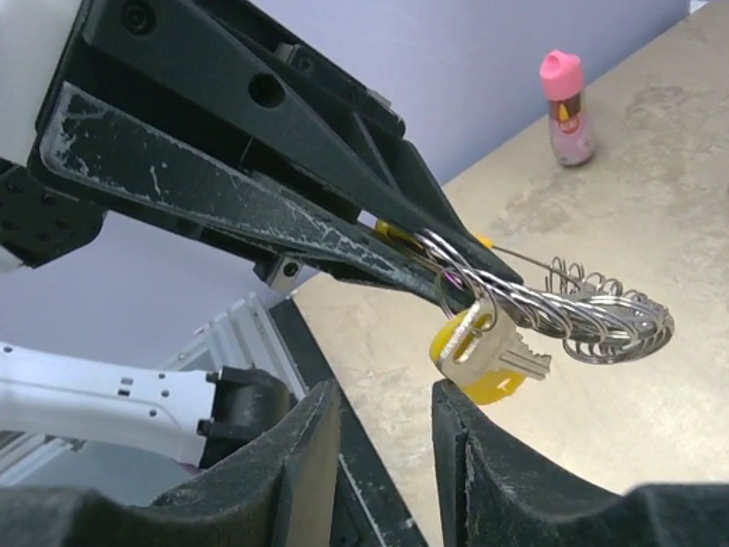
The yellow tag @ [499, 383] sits 33 mm from the gripper's fingertips.
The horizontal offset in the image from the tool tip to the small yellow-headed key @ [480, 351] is 25 mm to the right.
